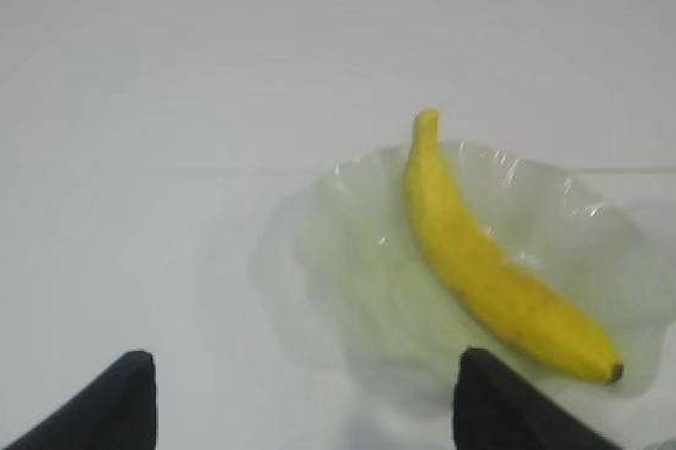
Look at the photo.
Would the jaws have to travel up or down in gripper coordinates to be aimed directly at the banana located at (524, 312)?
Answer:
down
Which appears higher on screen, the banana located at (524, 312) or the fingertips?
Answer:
The banana located at (524, 312)
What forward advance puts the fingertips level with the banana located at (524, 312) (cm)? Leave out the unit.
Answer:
20.6
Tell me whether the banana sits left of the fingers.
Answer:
No
